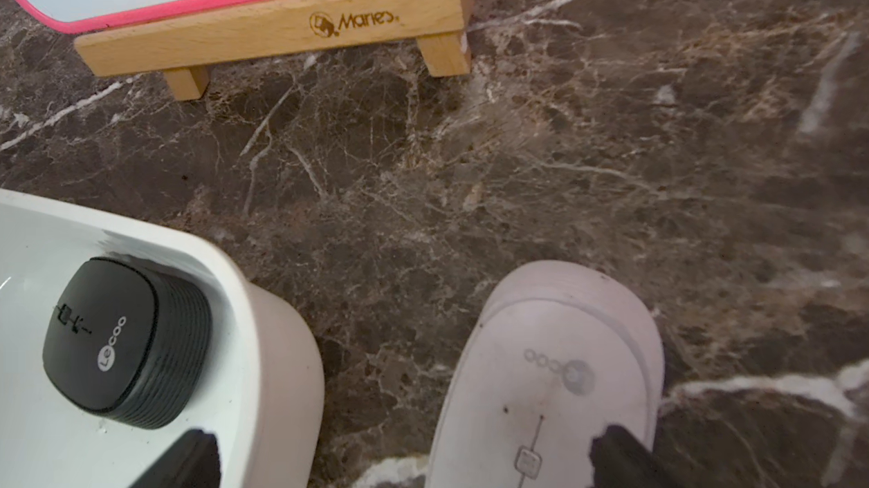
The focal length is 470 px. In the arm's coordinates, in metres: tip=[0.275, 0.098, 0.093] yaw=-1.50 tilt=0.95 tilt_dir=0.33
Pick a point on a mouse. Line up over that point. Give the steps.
Mouse: pixel (561, 367)
Where the gripper would land: (460, 447)
Error right in the image ≈ 0.033 m
Error up in the image ≈ 0.021 m
Image right, in the arm's axes = (cos(yaw), sin(yaw)) = (cos(-1.50), sin(-1.50)) = (0.071, -0.997)
Image up, in the arm's axes = (-sin(yaw), cos(yaw)) = (0.997, 0.071)
Move = error right * image right + error up * image up = 0.033 * (0.071, -0.997) + 0.021 * (0.997, 0.071) = (0.023, -0.031) m
New position = tip + move = (0.275, 0.098) + (0.023, -0.031) = (0.298, 0.067) m
Length of the move = sqrt(0.023^2 + (-0.031)^2) = 0.039 m
Lined up already (within 0.02 m)? 0.039 >= 0.02, so no
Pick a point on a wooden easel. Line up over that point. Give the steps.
Wooden easel: pixel (418, 4)
Where the gripper would land: (460, 447)
Error right in the image ≈ 0.000 m
Error up in the image ≈ 0.134 m
Image right, in the arm's axes = (cos(yaw), sin(yaw)) = (cos(-1.50), sin(-1.50)) = (0.071, -0.997)
Image up, in the arm's axes = (-sin(yaw), cos(yaw)) = (0.997, 0.071)
Move = error right * image right + error up * image up = 0.000 * (0.071, -0.997) + 0.134 * (0.997, 0.071) = (0.134, 0.010) m
New position = tip + move = (0.275, 0.098) + (0.134, 0.010) = (0.409, 0.108) m
Length of the move = sqrt(0.134^2 + 0.010^2) = 0.134 m
Lined up already (within 0.02 m)? 0.134 >= 0.02, so no
